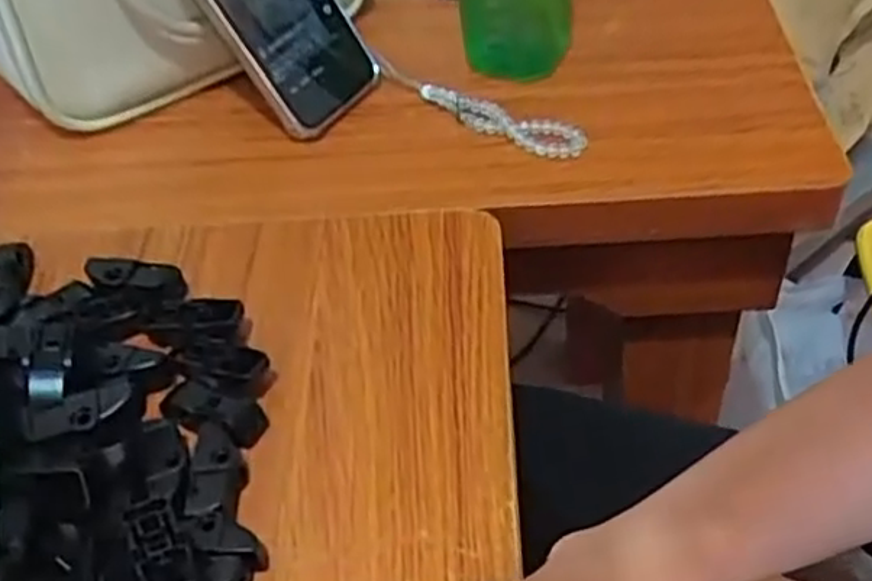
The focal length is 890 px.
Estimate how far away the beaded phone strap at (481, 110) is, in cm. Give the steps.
Edges: (377, 71), (588, 145)
True span ≈ 13.5 cm
Apparent span = √((588 − 377)² + (145 − 71)²) = 224 px
Distance = focal length × true span / apparent span = 890 × 13.5 / 224 = 53.6 cm
